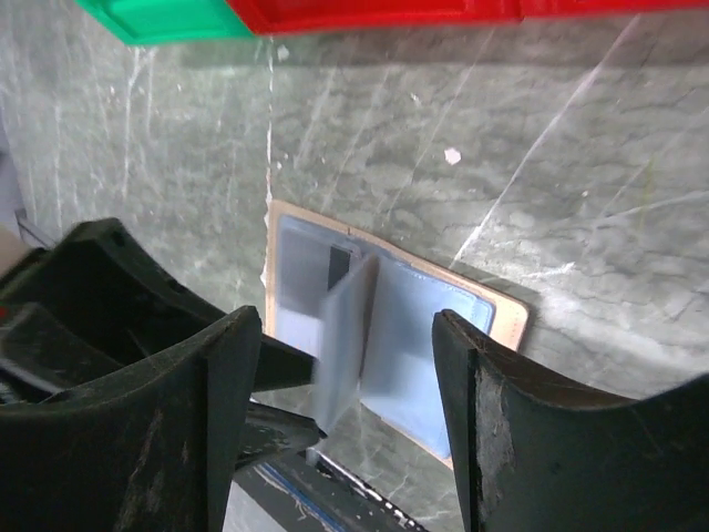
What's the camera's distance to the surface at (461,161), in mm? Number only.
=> 186
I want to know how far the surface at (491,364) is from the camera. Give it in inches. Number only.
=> 3.6
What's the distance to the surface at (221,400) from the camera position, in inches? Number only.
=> 4.4
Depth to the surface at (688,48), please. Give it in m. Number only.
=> 0.131
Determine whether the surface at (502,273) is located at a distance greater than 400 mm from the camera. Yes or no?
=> no
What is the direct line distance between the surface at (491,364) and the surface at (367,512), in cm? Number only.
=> 25.9
